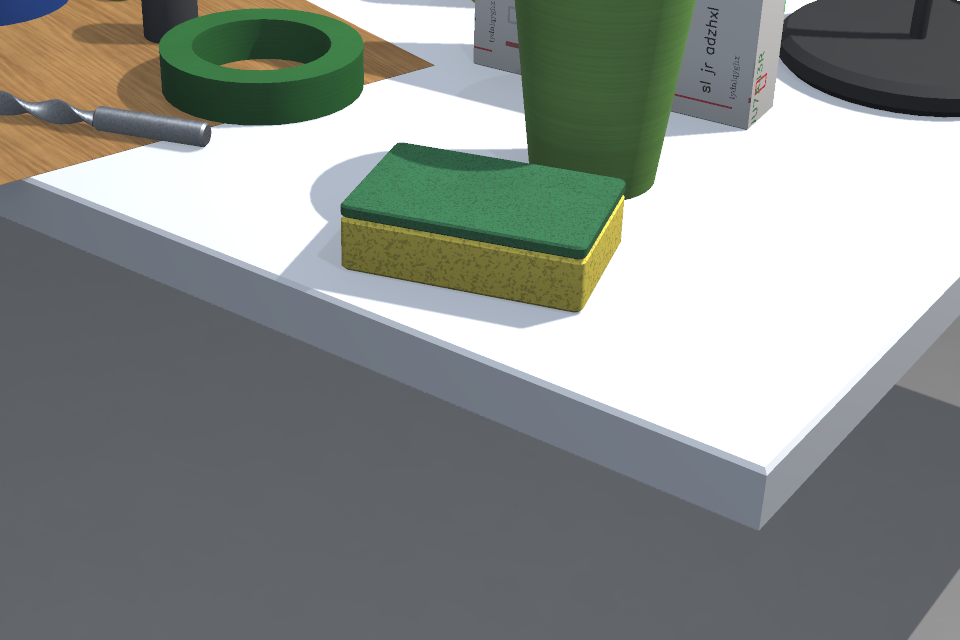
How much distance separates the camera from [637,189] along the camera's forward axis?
824 millimetres

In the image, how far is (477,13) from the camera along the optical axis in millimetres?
952

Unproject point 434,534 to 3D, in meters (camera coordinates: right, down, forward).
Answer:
(-0.049, 0.232, 1.820)

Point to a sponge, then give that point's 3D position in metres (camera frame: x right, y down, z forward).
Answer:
(483, 226), at (0.002, -0.040, 0.723)

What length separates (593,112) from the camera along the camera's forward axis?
0.789m

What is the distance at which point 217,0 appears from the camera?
1046 mm

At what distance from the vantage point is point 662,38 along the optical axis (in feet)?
2.539

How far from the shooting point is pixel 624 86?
2.563 ft

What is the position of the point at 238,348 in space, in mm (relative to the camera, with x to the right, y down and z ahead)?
(-307, 36, 2137)

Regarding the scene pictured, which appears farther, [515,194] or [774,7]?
[774,7]

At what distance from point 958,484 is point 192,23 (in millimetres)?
1264

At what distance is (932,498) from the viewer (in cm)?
190.3

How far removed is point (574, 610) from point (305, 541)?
0.990 feet

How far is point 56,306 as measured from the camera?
7.264 ft

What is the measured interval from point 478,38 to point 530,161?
15.2 cm

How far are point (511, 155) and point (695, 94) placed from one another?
114mm

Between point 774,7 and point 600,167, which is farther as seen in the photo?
point 774,7

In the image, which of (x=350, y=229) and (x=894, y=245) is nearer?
(x=350, y=229)
